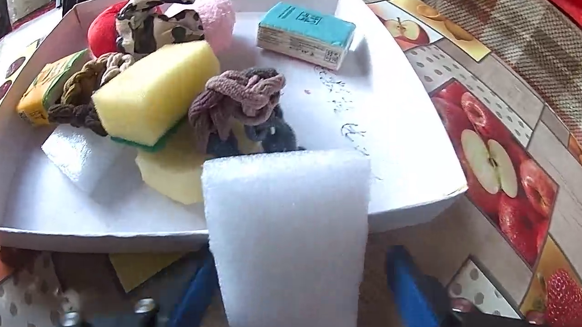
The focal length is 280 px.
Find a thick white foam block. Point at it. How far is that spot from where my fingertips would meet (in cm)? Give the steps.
Where the fingertips would meet: pixel (305, 251), depth: about 12.9 cm
Thick white foam block: pixel (287, 218), depth: about 7.7 cm
Ahead = object depth - fingertip depth = 7.7 - 12.9 = -5.2 cm
Right of the fingertips: about -0.5 cm
Down from the fingertips: about -2.4 cm
Distance = sqrt(ahead^2 + right^2 + down^2) = sqrt((-5.2)^2 + (-0.5)^2 + (-2.4)^2) = 5.7 cm
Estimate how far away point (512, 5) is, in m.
0.308
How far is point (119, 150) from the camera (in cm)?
14.4
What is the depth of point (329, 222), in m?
0.079
